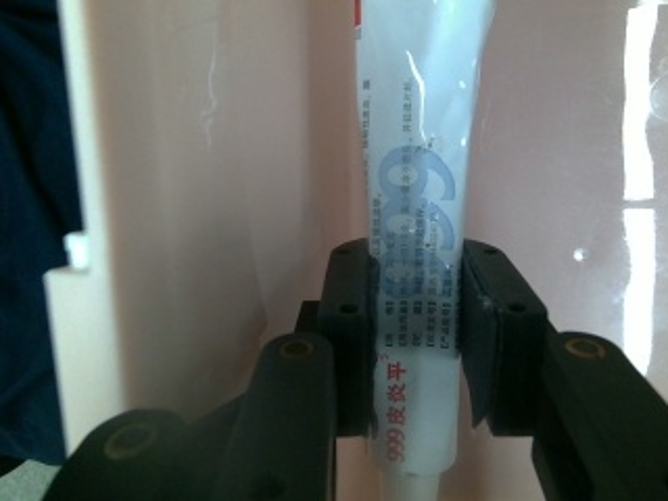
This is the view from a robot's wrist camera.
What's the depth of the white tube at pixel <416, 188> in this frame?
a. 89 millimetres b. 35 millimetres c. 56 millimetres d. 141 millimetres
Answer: a.
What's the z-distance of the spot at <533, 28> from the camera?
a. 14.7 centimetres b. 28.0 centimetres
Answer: a.
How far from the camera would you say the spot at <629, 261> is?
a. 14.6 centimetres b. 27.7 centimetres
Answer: a.
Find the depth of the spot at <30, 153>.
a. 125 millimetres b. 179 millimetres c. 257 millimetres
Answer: c.
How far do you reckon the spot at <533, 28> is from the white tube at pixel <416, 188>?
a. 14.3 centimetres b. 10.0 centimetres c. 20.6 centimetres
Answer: b.
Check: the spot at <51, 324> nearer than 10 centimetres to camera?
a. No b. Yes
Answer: a.
